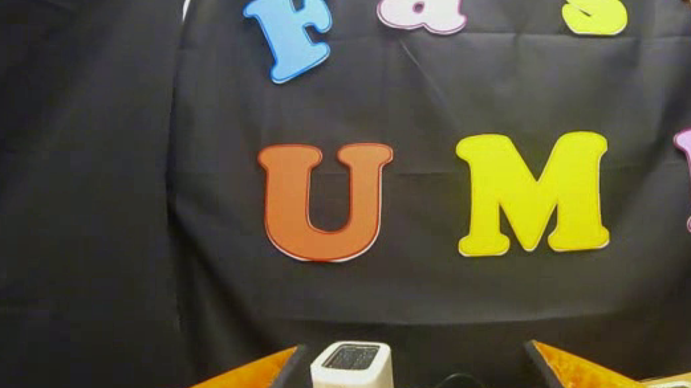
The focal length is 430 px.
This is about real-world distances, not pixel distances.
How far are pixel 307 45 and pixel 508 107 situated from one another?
51.9 centimetres

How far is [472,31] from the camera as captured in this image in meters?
0.913

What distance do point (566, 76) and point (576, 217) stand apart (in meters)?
0.379

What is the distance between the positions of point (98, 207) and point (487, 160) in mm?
865

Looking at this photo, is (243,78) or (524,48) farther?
(243,78)

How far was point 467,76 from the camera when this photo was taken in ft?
2.964

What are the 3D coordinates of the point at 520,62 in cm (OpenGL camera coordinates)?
(40.0, 34.8, -88.1)

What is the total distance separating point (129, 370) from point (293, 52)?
3.092ft

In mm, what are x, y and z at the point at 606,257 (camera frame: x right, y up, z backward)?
(559, -169, -787)

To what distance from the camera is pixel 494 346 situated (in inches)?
32.90

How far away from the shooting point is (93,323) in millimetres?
756

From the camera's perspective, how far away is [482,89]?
0.895 m

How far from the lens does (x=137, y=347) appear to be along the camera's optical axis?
83.3cm

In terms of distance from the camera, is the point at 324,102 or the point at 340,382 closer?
the point at 340,382

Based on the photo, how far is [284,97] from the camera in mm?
991

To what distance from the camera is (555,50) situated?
2.831ft

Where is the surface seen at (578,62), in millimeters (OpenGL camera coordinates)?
(543, 353, -846)

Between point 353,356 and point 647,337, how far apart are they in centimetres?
65.8

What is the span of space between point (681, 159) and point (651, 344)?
1.657ft

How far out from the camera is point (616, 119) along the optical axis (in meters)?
0.813
